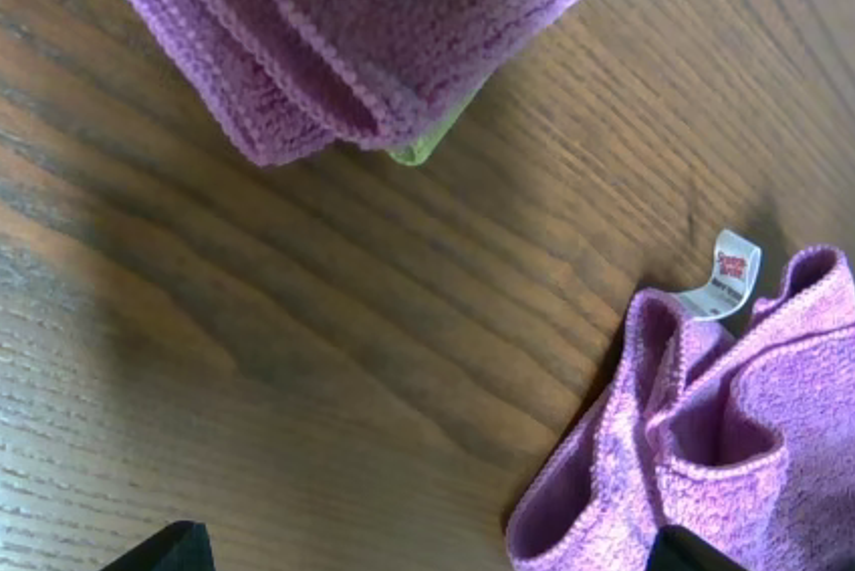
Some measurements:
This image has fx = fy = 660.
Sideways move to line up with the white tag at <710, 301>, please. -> 99 mm right or so.
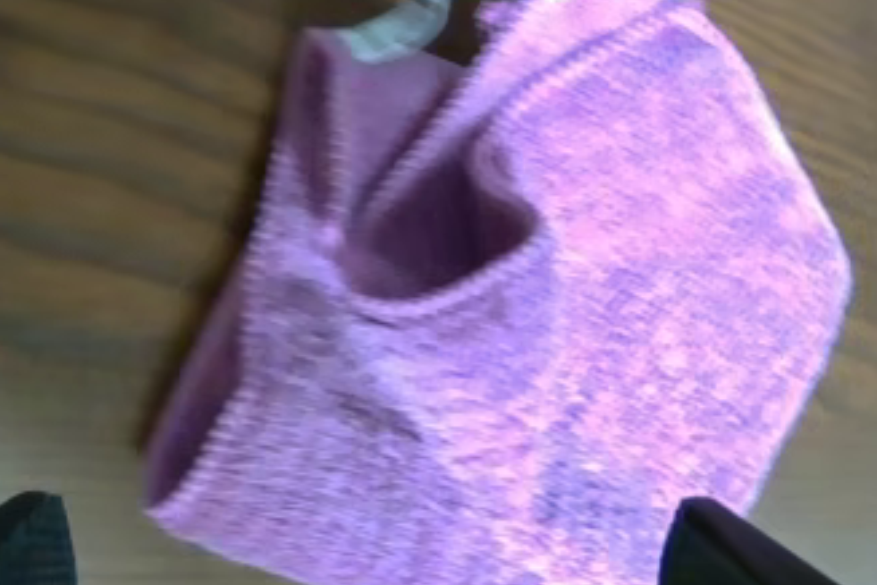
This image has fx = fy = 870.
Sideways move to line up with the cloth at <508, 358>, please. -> 29 mm right or so.
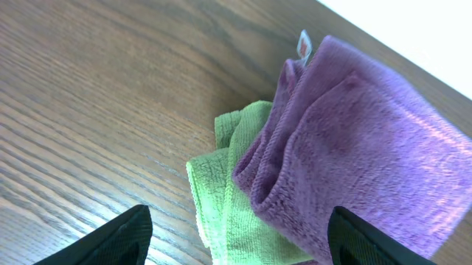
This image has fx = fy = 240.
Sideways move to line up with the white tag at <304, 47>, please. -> 53 mm right or so.
